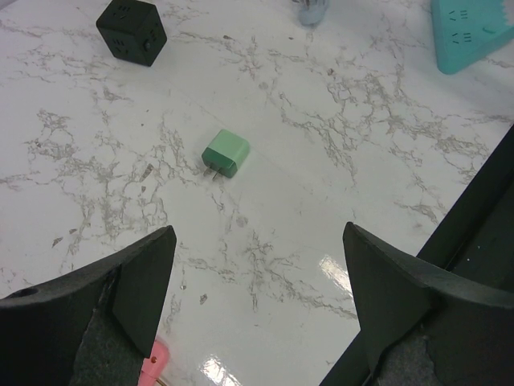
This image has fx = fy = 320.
If you reflected this image in a mirror held along its side edge, would the reflection show the black cube @ x=132, y=30 to the right or left of the small green charger @ x=226, y=153?
[a] left [b] right

b

Which should a helper touch first if told to work through the objects from right to left in this photo, the small green charger @ x=226, y=153 or the black cube @ x=132, y=30?
[a] the small green charger [b] the black cube

a

After rotating the image 180 degrees, would the small green charger @ x=226, y=153 be shown lower than the black cube @ x=132, y=30?
[a] no [b] yes

a

